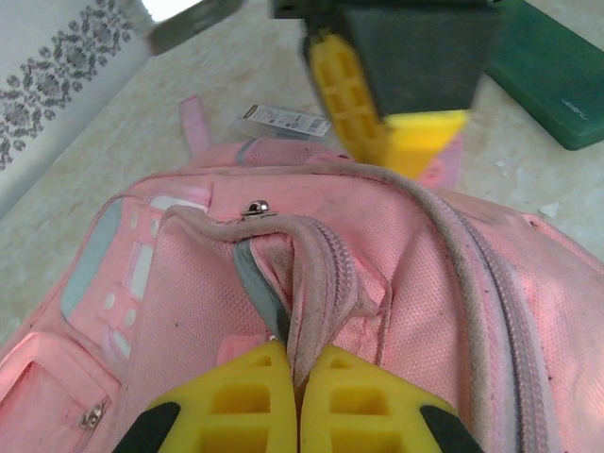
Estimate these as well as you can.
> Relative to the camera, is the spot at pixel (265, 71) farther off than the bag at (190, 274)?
Yep.
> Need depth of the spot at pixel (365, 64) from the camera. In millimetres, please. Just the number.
115
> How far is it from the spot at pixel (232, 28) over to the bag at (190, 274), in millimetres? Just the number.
571
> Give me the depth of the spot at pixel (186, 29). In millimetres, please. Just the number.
123
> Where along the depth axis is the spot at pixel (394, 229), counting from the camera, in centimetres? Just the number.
10.8
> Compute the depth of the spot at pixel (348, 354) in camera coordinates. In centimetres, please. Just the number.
8.5
